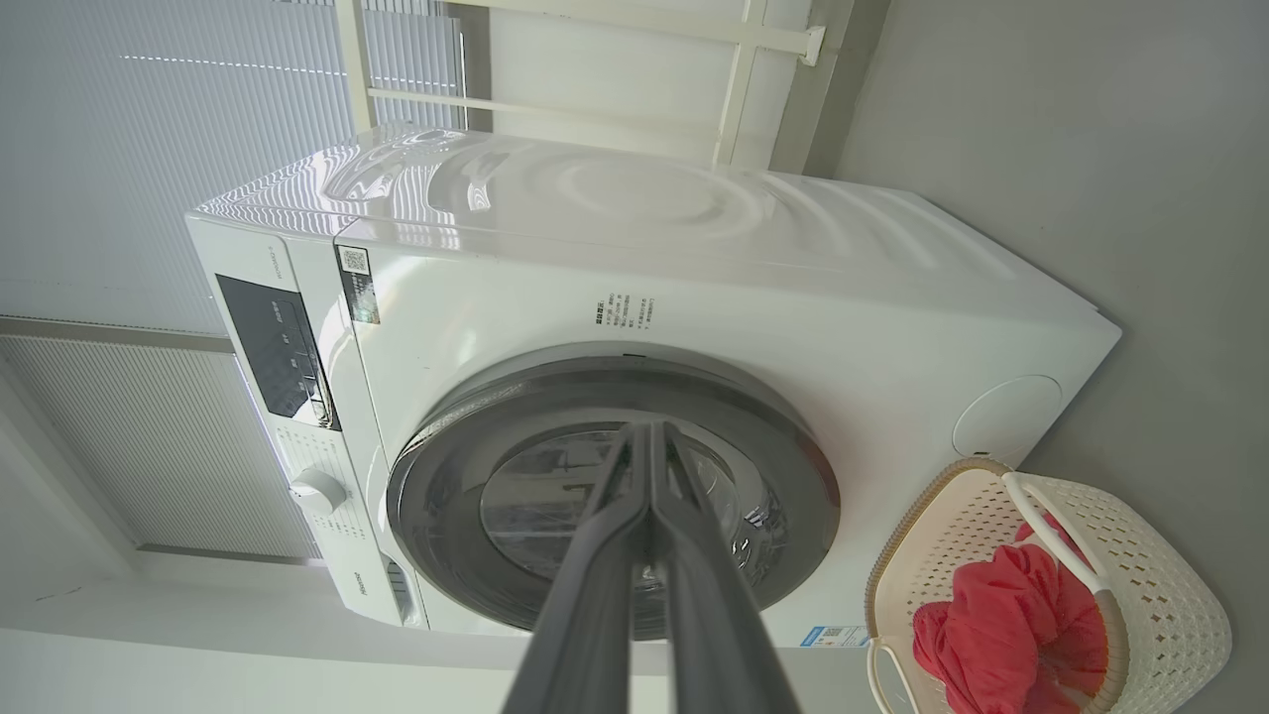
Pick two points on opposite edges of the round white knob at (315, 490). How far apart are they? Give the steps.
Actual size: about 5.2 cm
Edge pixels: (299, 474), (334, 510)
Size in pixels = sqrt((334 - 299)^2 + (510 - 474)^2) = 50 px
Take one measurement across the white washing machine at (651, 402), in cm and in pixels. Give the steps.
Actual size: about 76.4 cm
Edge pixels: (245, 358), (1032, 445)
Size in pixels = sqrt((1032 - 245)^2 + (445 - 358)^2) = 792 px
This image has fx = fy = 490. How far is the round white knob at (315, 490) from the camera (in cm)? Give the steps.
Distance from the camera = focal length * actual size / size in pixels = 490 * 5.2 / 50 = 51.0 cm
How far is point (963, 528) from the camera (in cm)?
49.9
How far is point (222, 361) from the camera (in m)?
1.408
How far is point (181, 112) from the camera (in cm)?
113.6
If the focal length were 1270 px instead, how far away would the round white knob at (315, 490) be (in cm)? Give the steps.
Distance from the camera = focal length * actual size / size in pixels = 1270 * 5.2 / 50 = 132.1 cm
